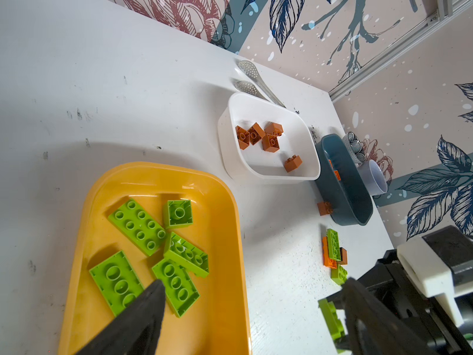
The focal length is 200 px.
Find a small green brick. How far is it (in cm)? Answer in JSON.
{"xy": [182, 295], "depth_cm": 24.4}
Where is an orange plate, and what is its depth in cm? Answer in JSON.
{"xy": [212, 329], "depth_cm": 25.7}
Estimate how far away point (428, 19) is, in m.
0.674
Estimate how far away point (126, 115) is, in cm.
29.0
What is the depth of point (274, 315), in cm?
32.9
